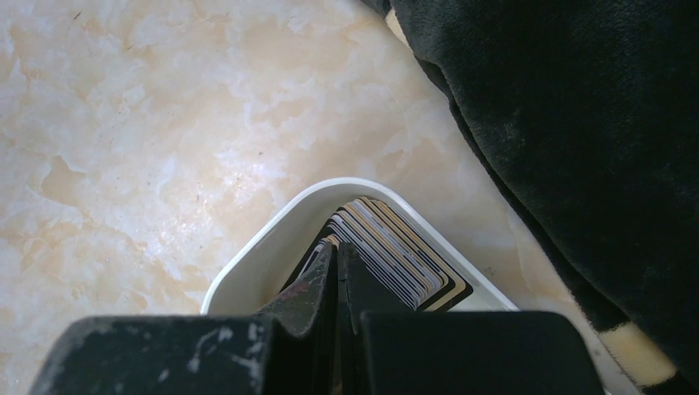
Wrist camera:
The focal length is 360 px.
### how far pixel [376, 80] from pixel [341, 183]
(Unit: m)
Approximately 0.121 m

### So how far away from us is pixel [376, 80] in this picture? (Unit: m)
Approximately 0.244 m

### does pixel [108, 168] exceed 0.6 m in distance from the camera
No

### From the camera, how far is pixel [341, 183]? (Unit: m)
Approximately 0.152 m

